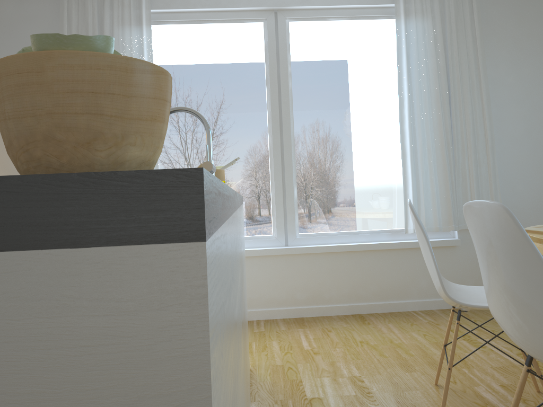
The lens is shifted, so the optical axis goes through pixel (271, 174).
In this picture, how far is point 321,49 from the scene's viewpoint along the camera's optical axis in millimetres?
3861

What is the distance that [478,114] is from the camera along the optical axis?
12.3 ft

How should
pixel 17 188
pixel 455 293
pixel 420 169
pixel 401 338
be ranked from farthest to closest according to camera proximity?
pixel 420 169
pixel 401 338
pixel 455 293
pixel 17 188

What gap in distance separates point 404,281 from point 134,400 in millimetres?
3707

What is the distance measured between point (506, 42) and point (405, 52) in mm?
878

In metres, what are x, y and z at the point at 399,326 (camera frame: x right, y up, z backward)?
(0.89, -1.06, -3.27)

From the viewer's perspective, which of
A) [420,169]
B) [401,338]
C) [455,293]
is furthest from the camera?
[420,169]

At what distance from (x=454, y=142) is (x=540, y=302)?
2.68 metres

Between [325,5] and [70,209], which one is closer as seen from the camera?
[70,209]

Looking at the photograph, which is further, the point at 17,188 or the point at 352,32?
the point at 352,32

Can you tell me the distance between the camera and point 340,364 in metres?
2.59

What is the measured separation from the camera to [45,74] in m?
0.47

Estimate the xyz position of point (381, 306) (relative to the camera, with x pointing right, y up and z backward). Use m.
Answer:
(0.86, -1.03, -3.67)

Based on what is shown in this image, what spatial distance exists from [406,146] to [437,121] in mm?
309

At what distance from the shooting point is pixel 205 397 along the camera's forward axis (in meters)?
0.25

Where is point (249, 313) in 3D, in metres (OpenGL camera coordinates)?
(-0.17, -1.08, -3.61)

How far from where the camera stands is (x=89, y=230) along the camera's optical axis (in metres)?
0.25

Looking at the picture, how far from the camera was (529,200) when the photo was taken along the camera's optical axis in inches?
149

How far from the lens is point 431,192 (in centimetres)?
364

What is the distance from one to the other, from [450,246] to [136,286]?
3.83 metres

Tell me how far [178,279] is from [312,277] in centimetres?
352

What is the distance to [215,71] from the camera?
3.81 m
